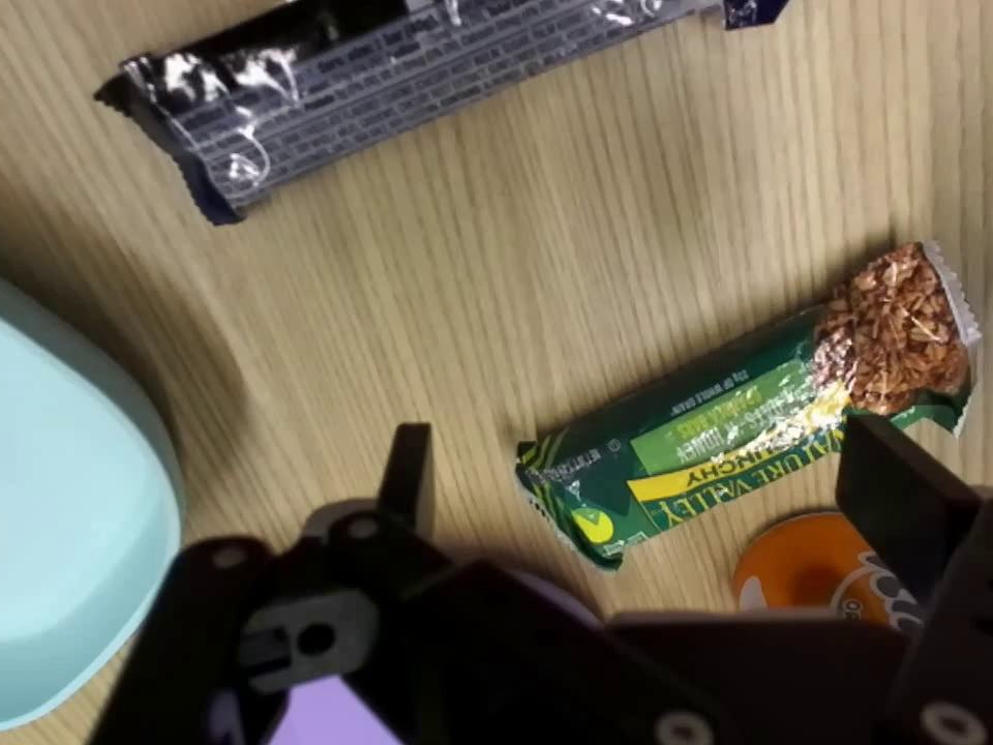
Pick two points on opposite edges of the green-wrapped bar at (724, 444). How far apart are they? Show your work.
Real size ≈ 13.1 cm
Edges: (559, 531), (973, 316)
Size in pixels = sqrt((973 - 559)^2 + (531 - 316)^2) = 466 px
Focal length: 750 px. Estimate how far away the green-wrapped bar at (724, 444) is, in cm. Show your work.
Distance from the camera = focal length * real size / size in pixels = 750 * 13.1 / 466 = 21.1 cm
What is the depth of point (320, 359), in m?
0.23
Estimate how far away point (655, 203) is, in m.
0.21
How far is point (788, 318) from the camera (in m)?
0.22
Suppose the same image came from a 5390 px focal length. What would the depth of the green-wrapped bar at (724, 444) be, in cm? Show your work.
Distance from the camera = focal length * real size / size in pixels = 5390 * 13.1 / 466 = 151.5 cm
